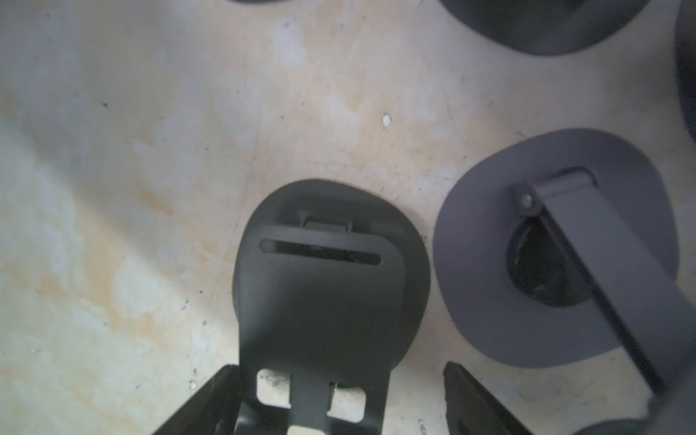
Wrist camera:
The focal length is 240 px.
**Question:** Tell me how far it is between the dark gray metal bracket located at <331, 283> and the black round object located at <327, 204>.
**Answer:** ~2.9 cm.

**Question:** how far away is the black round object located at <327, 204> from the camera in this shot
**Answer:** ~9.6 cm.

